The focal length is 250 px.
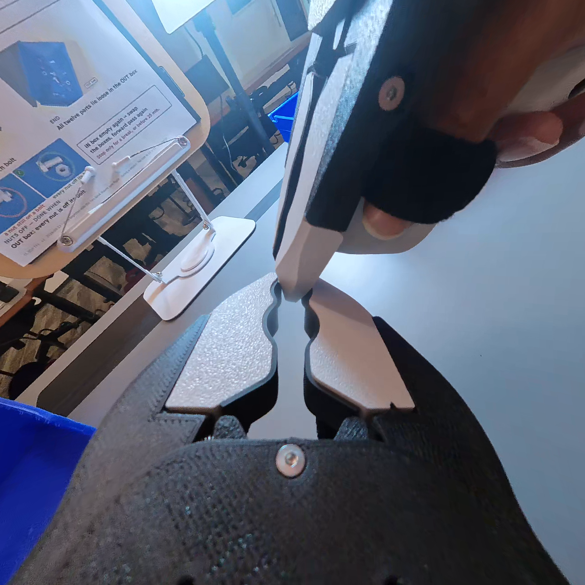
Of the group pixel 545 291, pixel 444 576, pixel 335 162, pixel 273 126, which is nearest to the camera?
pixel 444 576

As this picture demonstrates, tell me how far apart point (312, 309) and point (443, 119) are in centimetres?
7.0

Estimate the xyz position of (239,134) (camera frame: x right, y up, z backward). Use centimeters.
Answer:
(-42.5, 126.6, -196.3)

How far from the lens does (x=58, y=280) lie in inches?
133.82

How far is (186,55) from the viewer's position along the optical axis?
187.0 centimetres

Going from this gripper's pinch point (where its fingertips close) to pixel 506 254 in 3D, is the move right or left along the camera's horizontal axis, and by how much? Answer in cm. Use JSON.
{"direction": "right", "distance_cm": 17.8}

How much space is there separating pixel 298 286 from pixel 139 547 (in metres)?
0.09

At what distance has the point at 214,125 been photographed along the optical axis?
1789 mm

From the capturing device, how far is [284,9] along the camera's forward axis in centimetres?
365.4

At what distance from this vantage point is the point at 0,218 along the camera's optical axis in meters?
0.27

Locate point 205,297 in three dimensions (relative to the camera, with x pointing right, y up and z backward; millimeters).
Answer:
(-133, -8, -376)

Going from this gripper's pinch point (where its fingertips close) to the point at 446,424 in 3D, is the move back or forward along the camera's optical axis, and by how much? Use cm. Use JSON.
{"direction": "back", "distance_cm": 8.4}

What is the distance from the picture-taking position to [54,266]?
30.0 cm

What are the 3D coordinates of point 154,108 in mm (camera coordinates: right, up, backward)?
(-182, 243, -324)

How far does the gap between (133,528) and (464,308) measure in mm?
225

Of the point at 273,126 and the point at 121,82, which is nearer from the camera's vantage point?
the point at 121,82

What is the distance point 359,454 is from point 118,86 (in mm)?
447

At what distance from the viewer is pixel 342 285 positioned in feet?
0.88

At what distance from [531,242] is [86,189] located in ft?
1.52

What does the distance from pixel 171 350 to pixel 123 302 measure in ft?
1.73

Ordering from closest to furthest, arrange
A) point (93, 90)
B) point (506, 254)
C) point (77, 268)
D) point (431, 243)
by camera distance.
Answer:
point (506, 254), point (431, 243), point (93, 90), point (77, 268)

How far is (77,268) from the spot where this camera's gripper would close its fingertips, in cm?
175.8

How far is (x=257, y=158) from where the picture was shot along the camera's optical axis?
2.20 metres

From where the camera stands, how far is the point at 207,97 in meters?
1.98

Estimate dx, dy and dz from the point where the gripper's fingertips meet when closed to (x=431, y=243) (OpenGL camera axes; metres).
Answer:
(0.139, 0.040, -0.099)

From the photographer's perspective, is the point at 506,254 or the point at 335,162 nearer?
the point at 335,162

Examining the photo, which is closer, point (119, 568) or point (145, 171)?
point (119, 568)
